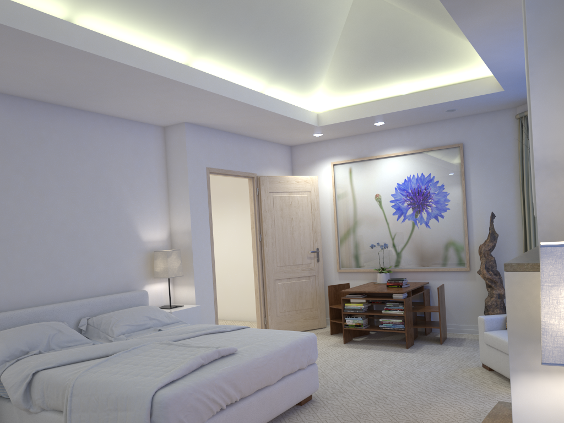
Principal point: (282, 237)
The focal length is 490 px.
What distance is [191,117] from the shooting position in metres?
4.90

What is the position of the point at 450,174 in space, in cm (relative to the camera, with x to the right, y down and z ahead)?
(196, -74, 568)

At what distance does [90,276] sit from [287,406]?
86.6 inches

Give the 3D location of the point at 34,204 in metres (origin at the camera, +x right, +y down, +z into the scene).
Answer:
(-2.02, -0.27, 3.98)

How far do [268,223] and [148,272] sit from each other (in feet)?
5.70

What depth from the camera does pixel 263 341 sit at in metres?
3.50

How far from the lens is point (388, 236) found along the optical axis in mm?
6111

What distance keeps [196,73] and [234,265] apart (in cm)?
393

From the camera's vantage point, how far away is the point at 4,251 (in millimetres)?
3761

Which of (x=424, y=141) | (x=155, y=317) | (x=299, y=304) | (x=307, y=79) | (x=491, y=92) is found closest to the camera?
(x=155, y=317)

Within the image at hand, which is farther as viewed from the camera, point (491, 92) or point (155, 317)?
point (491, 92)

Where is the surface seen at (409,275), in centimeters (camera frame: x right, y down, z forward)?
(157, 46, 599)

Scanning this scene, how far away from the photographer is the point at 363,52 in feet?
16.0

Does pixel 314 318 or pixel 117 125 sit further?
pixel 314 318

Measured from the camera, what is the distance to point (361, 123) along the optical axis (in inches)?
222

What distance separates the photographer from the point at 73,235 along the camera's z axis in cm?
426

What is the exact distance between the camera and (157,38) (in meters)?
3.62

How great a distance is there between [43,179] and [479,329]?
3942mm

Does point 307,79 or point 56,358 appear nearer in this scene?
point 56,358

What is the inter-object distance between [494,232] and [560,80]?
3993 millimetres

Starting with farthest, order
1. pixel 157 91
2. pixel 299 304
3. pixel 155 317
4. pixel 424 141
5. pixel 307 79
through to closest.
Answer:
1. pixel 299 304
2. pixel 424 141
3. pixel 307 79
4. pixel 155 317
5. pixel 157 91

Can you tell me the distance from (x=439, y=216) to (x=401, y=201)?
1.63ft

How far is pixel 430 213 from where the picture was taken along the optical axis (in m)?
5.82
